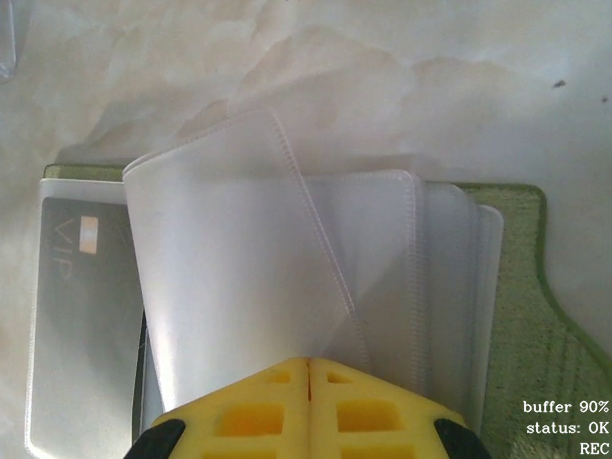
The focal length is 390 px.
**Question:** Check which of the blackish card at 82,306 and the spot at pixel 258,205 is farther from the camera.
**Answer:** blackish card at 82,306

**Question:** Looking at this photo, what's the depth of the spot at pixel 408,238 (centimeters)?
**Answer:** 8.5

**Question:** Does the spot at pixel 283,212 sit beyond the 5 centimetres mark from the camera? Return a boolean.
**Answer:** True

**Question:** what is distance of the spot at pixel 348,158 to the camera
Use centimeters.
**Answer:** 9.5

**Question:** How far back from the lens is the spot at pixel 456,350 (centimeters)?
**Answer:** 8.5

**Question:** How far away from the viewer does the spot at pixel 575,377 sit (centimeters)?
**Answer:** 7.6

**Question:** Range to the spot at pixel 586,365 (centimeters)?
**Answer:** 7.5

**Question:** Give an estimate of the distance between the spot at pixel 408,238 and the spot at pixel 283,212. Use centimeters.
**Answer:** 3.0

